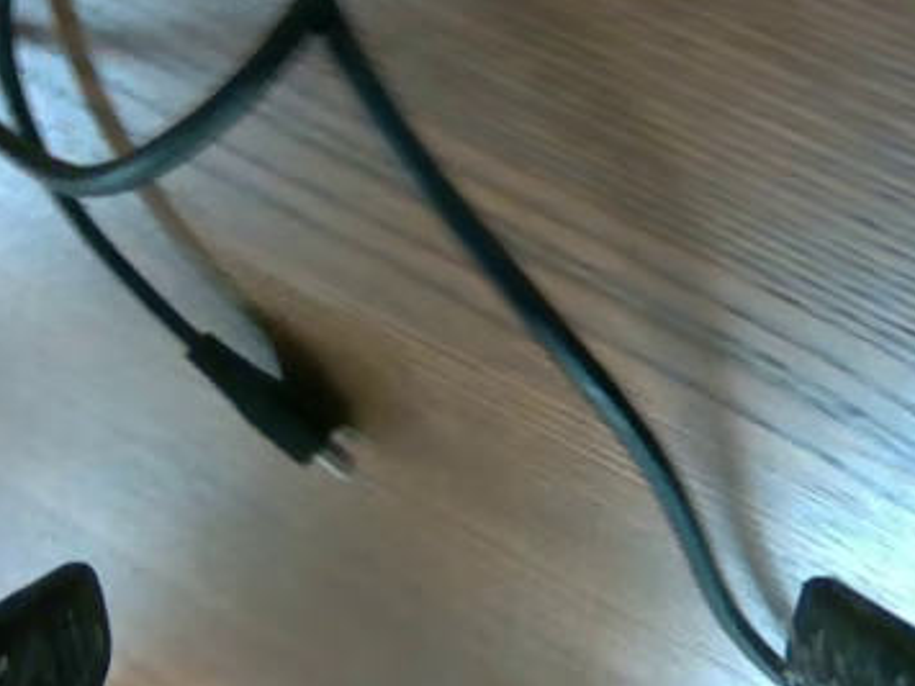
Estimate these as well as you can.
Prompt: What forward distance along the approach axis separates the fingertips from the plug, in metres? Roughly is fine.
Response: 0.12 m

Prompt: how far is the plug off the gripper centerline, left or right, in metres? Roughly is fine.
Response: left by 0.04 m

